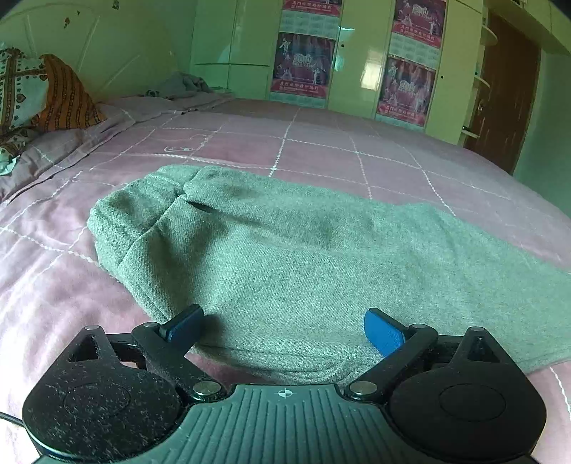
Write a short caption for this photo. Green cloth spread on a bed
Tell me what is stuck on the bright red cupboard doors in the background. The doors are yellow-green, not red; posters are on them.
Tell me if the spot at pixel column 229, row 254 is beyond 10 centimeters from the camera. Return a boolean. True
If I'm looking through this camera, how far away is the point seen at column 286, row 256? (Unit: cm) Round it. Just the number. 19
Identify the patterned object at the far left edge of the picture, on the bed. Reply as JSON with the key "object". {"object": "pillow"}
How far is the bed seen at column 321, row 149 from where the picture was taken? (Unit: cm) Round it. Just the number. 47
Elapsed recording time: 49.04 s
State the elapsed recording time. 49.04 s
